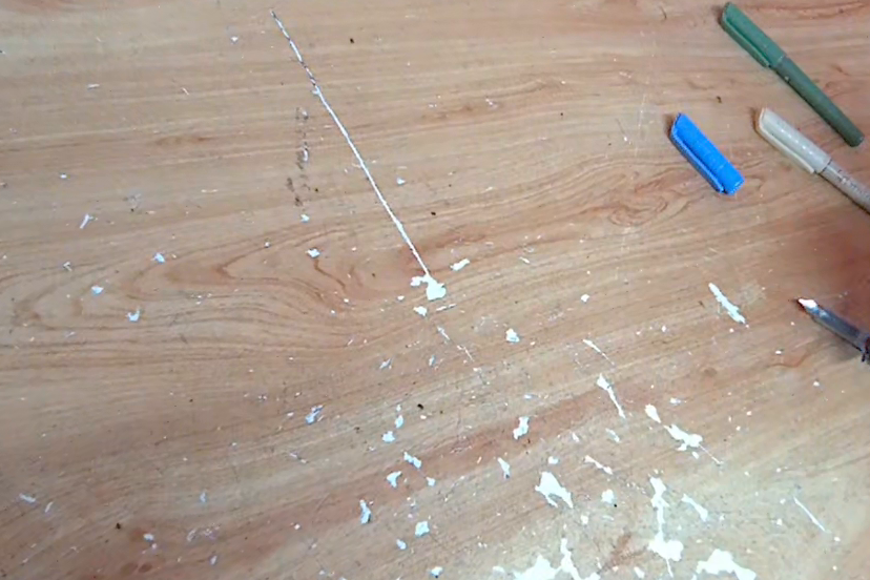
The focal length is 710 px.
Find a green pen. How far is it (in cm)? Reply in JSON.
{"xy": [789, 73], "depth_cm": 52.9}
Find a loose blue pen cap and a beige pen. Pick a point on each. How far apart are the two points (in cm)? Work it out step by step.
Loose blue pen cap: at (705, 154), depth ≈ 44.7 cm
Beige pen: at (833, 172), depth ≈ 49.0 cm
Difference across the image ≈ 10.0 cm
Depth difference = 49.0 − 44.7 = 4.3 cm
Distance = √(difference across the image² + depth difference²) = √(10.0² + 4.3²) = 10.9 cm
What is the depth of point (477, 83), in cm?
42.0
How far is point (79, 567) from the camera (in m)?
0.25
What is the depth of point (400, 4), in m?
0.43
